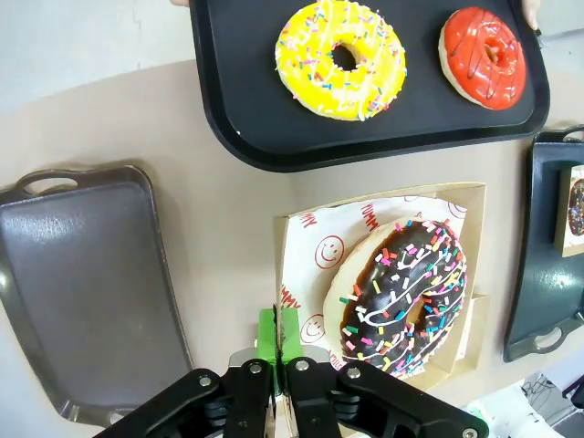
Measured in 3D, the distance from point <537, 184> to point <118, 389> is 27in.
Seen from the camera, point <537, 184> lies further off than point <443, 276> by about 9in.
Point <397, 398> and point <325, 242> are 3in apart.
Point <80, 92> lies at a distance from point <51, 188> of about 5in.
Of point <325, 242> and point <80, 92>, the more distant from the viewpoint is point <80, 92>.
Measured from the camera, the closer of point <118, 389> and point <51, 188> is point <51, 188>.
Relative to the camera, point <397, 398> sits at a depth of 3in.
